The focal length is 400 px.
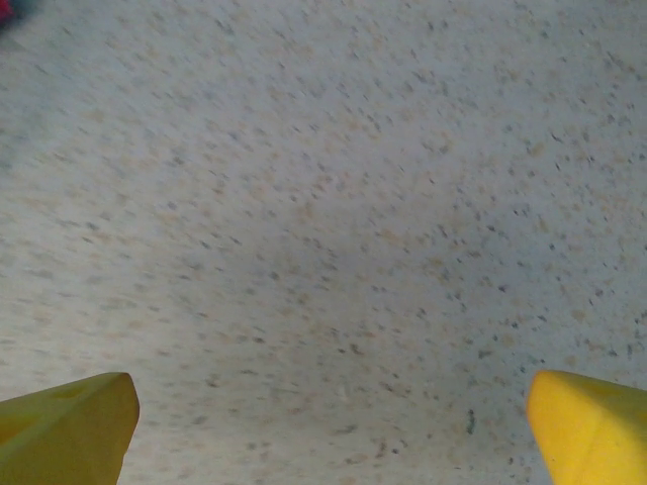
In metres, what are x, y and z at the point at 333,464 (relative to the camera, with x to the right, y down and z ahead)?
(0.003, 0.073, 0.131)

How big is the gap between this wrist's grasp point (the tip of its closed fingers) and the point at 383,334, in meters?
0.052

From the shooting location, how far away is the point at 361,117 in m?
0.164

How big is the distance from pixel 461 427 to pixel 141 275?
0.127 metres

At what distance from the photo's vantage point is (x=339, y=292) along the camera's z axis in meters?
0.143

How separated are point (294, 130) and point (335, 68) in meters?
0.035

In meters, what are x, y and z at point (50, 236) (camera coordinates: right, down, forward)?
(-0.107, -0.004, 0.152)

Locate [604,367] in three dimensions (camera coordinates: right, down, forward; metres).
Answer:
(0.098, 0.042, 0.137)

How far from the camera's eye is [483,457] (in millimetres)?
131

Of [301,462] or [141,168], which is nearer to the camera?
[301,462]

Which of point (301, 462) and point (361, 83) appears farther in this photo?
point (361, 83)

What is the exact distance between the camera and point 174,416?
135 mm

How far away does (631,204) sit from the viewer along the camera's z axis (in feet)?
0.488

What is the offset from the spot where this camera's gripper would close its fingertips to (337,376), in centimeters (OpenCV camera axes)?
(0.3, 1.1, 4.5)

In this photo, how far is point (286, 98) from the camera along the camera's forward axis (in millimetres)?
167

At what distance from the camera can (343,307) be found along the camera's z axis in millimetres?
142

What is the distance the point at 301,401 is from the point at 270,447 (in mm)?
18

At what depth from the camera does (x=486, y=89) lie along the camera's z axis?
0.166m

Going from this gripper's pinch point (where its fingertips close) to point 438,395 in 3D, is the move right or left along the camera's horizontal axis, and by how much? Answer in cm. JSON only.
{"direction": "right", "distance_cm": 3.8}

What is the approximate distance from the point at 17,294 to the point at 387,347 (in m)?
0.139

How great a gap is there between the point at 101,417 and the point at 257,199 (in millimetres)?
94

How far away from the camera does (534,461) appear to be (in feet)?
0.426

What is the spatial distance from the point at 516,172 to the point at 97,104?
0.577 feet

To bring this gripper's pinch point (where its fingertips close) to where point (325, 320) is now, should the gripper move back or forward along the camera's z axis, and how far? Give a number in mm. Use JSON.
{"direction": "forward", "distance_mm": 49}
